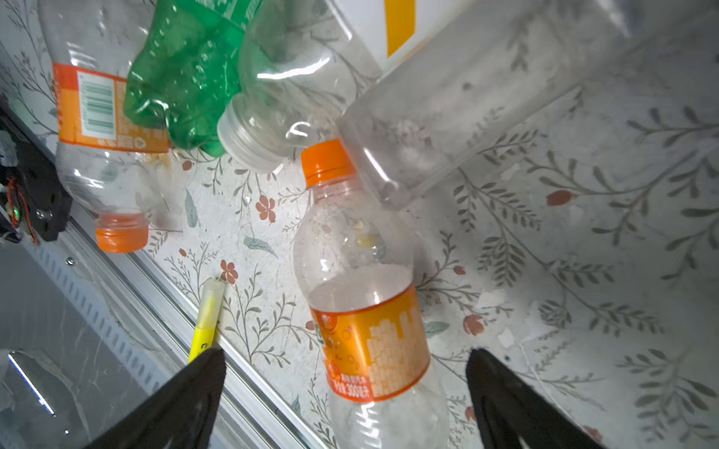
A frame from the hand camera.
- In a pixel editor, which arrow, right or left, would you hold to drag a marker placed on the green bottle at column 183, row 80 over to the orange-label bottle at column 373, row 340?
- Right.
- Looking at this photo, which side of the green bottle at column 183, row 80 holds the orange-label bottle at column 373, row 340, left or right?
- Right.
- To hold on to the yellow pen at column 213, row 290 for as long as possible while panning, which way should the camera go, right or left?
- Left.
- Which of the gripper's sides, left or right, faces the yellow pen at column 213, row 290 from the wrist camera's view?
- Left.
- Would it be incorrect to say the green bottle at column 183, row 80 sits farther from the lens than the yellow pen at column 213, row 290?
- Yes.
